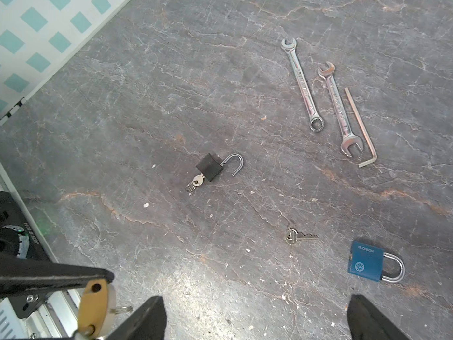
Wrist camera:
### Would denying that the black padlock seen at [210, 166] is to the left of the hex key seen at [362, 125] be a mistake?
Yes

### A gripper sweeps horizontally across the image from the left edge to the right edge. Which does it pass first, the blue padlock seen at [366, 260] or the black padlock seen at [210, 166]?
The black padlock

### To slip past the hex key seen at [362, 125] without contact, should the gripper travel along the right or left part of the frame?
Left

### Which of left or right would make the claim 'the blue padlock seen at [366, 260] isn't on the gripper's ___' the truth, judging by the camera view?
Left

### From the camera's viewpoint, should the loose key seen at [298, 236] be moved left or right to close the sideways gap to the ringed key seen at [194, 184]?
Left

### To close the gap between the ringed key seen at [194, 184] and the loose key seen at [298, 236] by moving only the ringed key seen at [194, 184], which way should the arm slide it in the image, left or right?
Right

